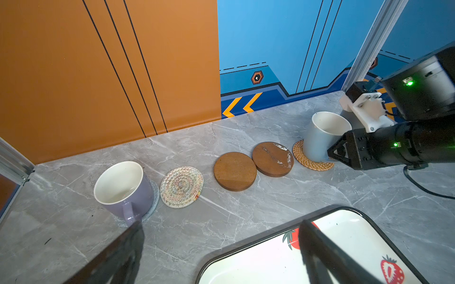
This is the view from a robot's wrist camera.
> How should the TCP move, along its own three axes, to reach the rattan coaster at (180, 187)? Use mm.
96 to the left, 182 down and 234 forward
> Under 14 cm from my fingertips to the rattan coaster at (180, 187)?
no
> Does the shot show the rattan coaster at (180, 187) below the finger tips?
no
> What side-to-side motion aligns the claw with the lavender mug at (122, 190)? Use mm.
219 to the left
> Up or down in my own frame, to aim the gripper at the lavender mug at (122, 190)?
down
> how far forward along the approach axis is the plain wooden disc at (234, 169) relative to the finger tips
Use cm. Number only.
27.2
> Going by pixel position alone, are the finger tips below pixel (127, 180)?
yes
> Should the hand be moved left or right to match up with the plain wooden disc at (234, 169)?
right
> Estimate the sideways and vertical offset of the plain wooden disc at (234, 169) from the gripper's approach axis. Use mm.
36 to the right and 160 down
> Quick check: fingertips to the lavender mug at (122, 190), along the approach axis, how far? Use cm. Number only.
21.1
